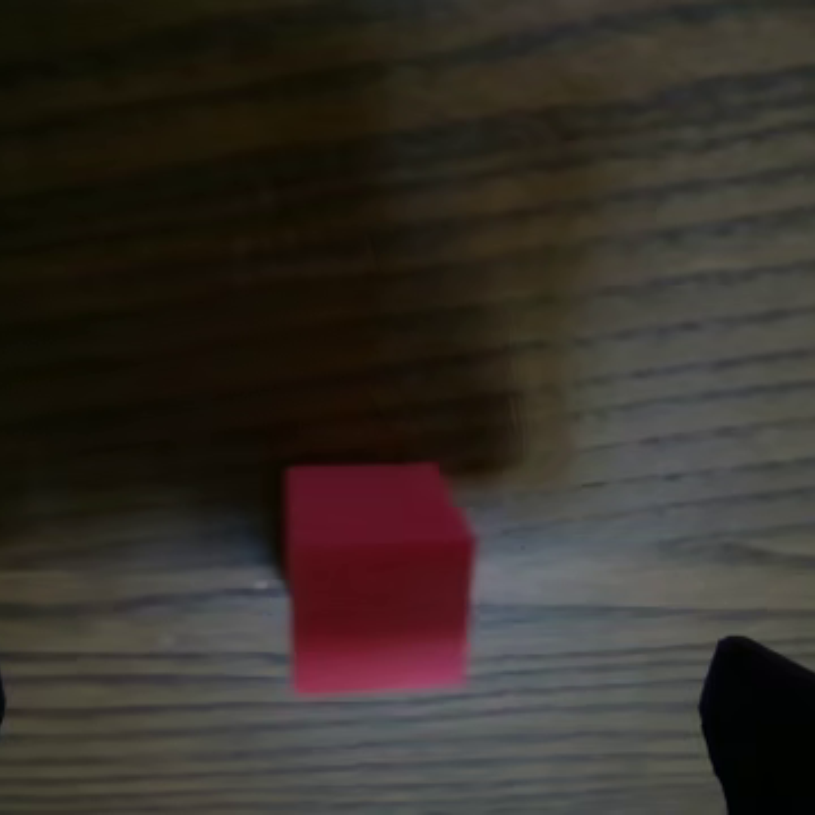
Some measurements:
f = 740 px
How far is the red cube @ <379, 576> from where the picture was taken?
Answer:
About 4.0 inches.
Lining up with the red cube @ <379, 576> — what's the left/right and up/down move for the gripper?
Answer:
0.2 inches to the right and 0.4 inches up, then it's aligned.
